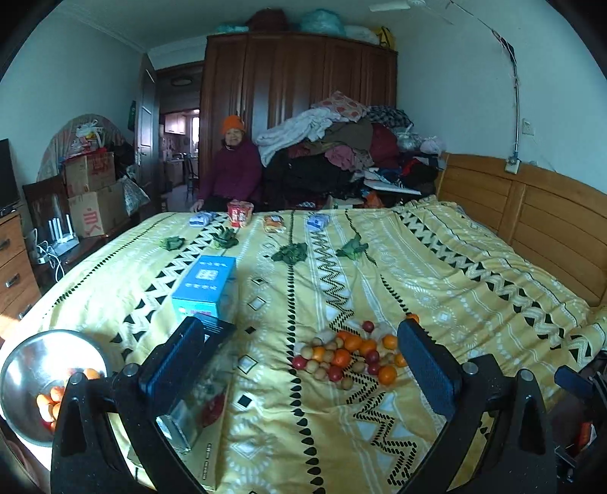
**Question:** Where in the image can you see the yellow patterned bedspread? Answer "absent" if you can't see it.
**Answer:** <436, 274>

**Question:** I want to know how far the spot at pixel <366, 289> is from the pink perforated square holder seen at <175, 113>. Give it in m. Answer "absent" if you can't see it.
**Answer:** absent

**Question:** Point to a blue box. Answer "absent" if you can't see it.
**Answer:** <207, 285>

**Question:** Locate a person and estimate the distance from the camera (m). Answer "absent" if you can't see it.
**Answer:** <233, 171>, 1.59 m

